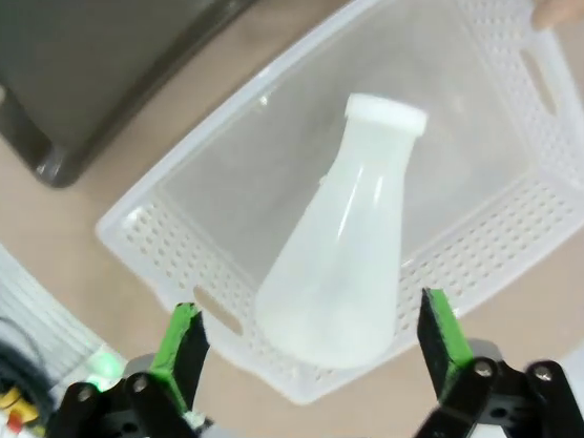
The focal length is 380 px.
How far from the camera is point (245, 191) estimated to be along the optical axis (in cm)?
28.6

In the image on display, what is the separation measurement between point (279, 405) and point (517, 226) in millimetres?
326

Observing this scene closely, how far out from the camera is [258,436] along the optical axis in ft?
1.466

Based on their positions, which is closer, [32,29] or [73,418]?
[73,418]

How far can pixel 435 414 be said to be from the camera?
75 millimetres

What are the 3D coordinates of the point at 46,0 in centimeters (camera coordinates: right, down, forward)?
(-18.7, -16.4, 21.1)

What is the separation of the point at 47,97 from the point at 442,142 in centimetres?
31.0

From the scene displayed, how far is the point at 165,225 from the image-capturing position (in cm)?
27.3

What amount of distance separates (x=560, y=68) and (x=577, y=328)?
0.375m

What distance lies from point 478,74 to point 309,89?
5.00 inches

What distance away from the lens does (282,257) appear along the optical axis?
0.251 metres

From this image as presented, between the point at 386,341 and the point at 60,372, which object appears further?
the point at 60,372

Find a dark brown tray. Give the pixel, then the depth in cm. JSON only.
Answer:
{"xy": [106, 43], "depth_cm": 23.2}

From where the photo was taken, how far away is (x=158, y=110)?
258 millimetres

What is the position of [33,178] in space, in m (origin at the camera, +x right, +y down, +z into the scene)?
(-0.229, -0.036, 0.281)

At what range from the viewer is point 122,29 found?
228 mm

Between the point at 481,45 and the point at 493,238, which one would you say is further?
the point at 493,238

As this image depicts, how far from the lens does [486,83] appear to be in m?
0.248
